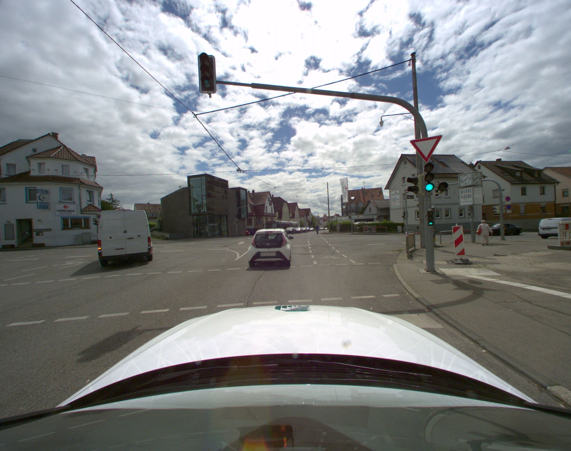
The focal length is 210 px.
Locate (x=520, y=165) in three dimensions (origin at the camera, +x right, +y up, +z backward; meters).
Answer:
(40.81, 10.31, -37.72)

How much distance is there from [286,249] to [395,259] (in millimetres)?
4832

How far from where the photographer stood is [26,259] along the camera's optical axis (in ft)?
44.7

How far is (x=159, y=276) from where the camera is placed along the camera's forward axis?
718 centimetres

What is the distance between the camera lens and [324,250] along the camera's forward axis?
13426mm

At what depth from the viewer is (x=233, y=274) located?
7099 mm

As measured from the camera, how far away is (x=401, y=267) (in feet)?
23.9

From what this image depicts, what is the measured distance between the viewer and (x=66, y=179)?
2543 centimetres

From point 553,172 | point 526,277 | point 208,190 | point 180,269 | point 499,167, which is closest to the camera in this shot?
point 526,277

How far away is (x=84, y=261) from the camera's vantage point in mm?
12017

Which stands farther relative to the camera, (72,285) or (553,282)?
(72,285)

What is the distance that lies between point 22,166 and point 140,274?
3251cm

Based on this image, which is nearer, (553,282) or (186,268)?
(553,282)

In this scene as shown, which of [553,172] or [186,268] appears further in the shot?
[553,172]

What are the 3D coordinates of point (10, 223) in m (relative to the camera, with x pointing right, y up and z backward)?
(-31.51, 0.08, -24.12)

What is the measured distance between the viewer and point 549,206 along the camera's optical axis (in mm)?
34777

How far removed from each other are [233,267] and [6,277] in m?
9.18

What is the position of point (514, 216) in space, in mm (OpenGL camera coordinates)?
(35490, 1255, -33703)

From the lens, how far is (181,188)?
117ft

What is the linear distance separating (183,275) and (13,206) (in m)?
32.7

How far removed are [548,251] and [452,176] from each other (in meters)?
28.1

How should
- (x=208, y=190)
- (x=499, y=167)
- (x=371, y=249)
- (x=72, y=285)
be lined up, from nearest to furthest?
(x=72, y=285)
(x=371, y=249)
(x=208, y=190)
(x=499, y=167)

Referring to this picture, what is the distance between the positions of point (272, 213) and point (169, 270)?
164 feet
